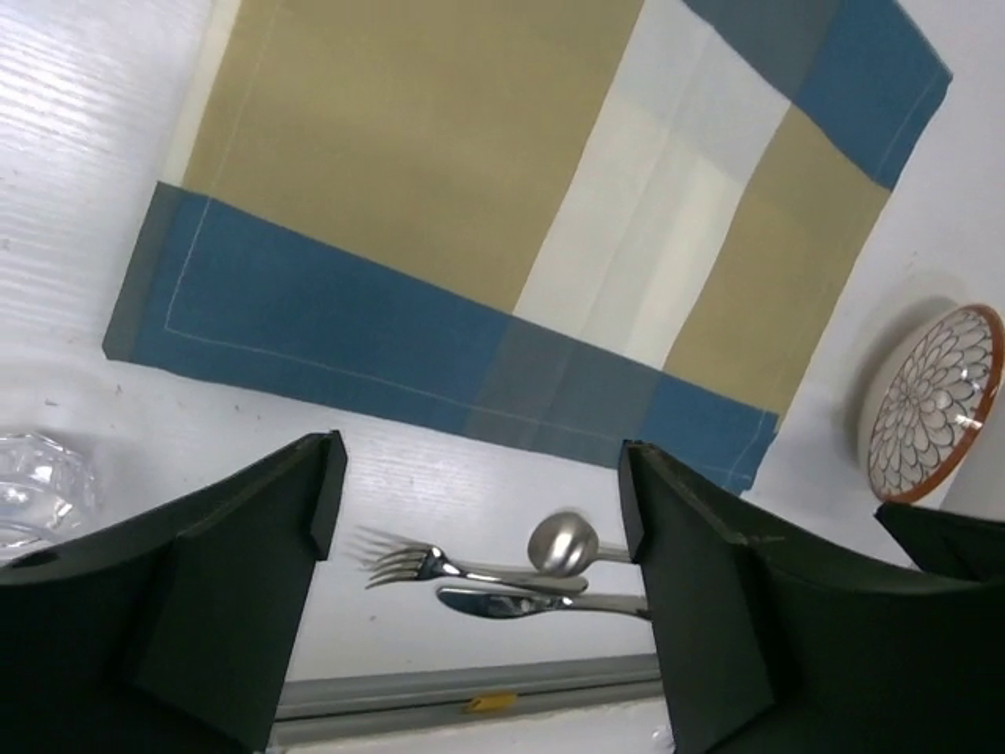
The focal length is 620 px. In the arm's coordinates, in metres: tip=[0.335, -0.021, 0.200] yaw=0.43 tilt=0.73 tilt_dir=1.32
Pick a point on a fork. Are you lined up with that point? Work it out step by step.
Fork: at (396, 558)
Spot straight below the gripper: (307, 305)
Offset right in the picture ≈ 0.040 m
Offset up in the picture ≈ -0.166 m
Picture right, in the arm's axes = (cos(yaw), sin(yaw)) = (cos(0.43), sin(0.43)) = (0.909, 0.417)
Picture up, in the arm's axes = (-sin(yaw), cos(yaw)) = (-0.417, 0.909)
Move = offset right × picture right + offset up × picture up = 0.040 × (0.909, 0.417) + (-0.166) × (-0.417, 0.909) = (0.106, -0.134) m
Target = tip + move = (0.335, -0.021) + (0.106, -0.134) = (0.441, -0.155) m
Length of the move = √(0.106² + (-0.134)²) = 0.171 m
Lined up (within 0.02 m)? 0.171 ≥ 0.02, so no
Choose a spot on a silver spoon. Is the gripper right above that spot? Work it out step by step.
Silver spoon: at (562, 549)
Spot straight below the gripper: (307, 305)
Offset right in the picture ≈ 0.166 m
Offset up in the picture ≈ -0.198 m
Picture right, in the arm's axes = (cos(yaw), sin(yaw)) = (cos(0.43), sin(0.43)) = (0.909, 0.417)
Picture up, in the arm's axes = (-sin(yaw), cos(yaw)) = (-0.417, 0.909)
Move = offset right × picture right + offset up × picture up = 0.166 × (0.909, 0.417) + (-0.198) × (-0.417, 0.909) = (0.233, -0.111) m
Target = tip + move = (0.335, -0.021) + (0.233, -0.111) = (0.568, -0.132) m
Length of the move = √(0.233² + (-0.111)²) = 0.258 m
Lined up (within 0.02 m)? 0.258 ≥ 0.02, so no
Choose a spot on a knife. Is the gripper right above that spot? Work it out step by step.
Knife: at (479, 603)
Spot straight below the gripper: (307, 305)
Offset right in the picture ≈ 0.098 m
Offset up in the picture ≈ -0.222 m
Picture right, in the arm's axes = (cos(yaw), sin(yaw)) = (cos(0.43), sin(0.43)) = (0.909, 0.417)
Picture up, in the arm's axes = (-sin(yaw), cos(yaw)) = (-0.417, 0.909)
Move = offset right × picture right + offset up × picture up = 0.098 × (0.909, 0.417) + (-0.222) × (-0.417, 0.909) = (0.182, -0.161) m
Target = tip + move = (0.335, -0.021) + (0.182, -0.161) = (0.517, -0.182) m
Length of the move = √(0.182² + (-0.161)²) = 0.243 m
Lined up (within 0.02 m)? 0.243 ≥ 0.02, so no
